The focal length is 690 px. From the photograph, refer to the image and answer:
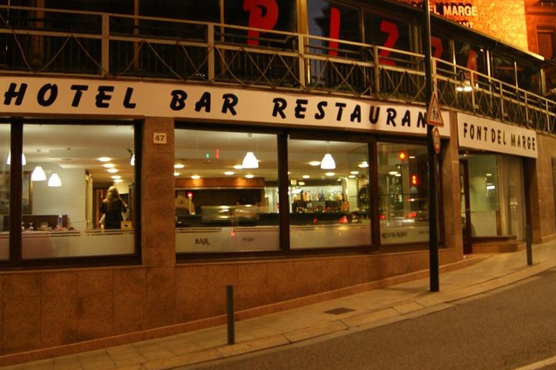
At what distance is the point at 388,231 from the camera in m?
15.2

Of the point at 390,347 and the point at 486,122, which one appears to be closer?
the point at 390,347

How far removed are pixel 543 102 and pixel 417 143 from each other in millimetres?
10253

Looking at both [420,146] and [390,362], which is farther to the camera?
[420,146]

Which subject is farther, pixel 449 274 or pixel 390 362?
pixel 449 274

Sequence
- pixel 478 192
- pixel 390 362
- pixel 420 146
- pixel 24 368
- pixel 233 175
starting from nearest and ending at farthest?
pixel 390 362
pixel 24 368
pixel 233 175
pixel 420 146
pixel 478 192

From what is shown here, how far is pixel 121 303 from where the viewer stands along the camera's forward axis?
11448 millimetres

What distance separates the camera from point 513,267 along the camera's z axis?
15.8 metres

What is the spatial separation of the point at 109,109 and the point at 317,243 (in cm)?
490

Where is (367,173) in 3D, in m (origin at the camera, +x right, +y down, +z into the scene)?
(1.90, -0.26, 14.88)

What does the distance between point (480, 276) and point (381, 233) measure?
2.21 meters

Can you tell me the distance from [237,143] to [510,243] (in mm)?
9855

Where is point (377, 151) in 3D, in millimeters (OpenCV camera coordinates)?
(2158, -734, 15117)

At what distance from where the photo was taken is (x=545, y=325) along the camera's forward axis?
972 cm

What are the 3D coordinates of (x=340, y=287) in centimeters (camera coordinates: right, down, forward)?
(121, 199, 1373)

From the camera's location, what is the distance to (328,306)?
1275cm

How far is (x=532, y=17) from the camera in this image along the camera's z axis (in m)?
29.8

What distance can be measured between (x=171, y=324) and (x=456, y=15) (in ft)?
60.0

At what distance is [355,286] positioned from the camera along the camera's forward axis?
45.6 feet

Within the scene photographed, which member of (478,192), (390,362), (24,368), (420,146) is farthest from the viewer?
(478,192)

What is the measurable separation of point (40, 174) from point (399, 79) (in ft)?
27.4

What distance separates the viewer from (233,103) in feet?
41.4

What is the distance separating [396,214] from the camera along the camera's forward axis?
50.8 feet
